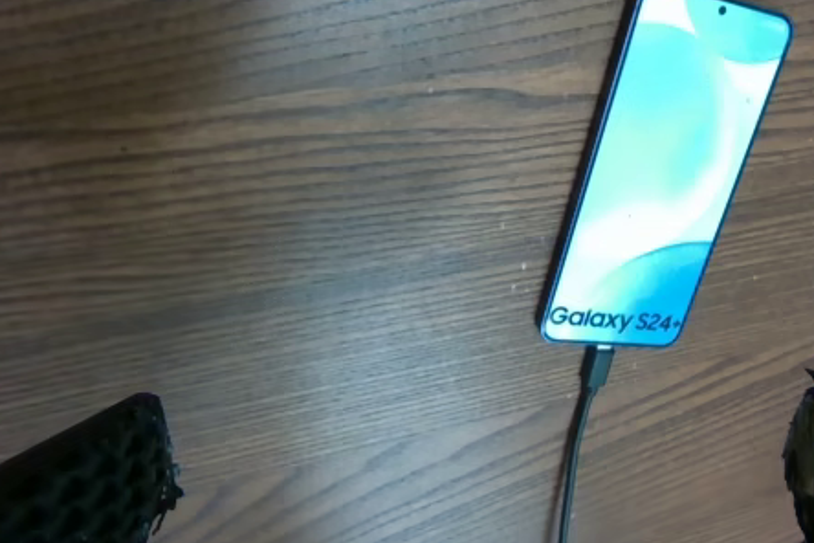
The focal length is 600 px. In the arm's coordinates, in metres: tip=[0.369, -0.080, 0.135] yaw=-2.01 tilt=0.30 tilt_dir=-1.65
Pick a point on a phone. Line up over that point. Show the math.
Phone: at (703, 46)
Going straight down, the gripper lands at: (353, 177)
Error right in the image ≈ 0.139 m
Error up in the image ≈ 0.048 m
Image right, in the arm's axes = (cos(yaw), sin(yaw)) = (cos(-2.01), sin(-2.01)) = (-0.425, -0.905)
Image up, in the arm's axes = (-sin(yaw), cos(yaw)) = (0.905, -0.425)
Move = error right * image right + error up * image up = 0.139 * (-0.425, -0.905) + 0.048 * (0.905, -0.425) = (-0.016, -0.146) m
New position = tip + move = (0.369, -0.080) + (-0.016, -0.146) = (0.353, -0.226) m
Length of the move = sqrt((-0.016)^2 + (-0.146)^2) = 0.147 m
Lined up before moving (within 0.02 m)? 0.147 >= 0.02, so no
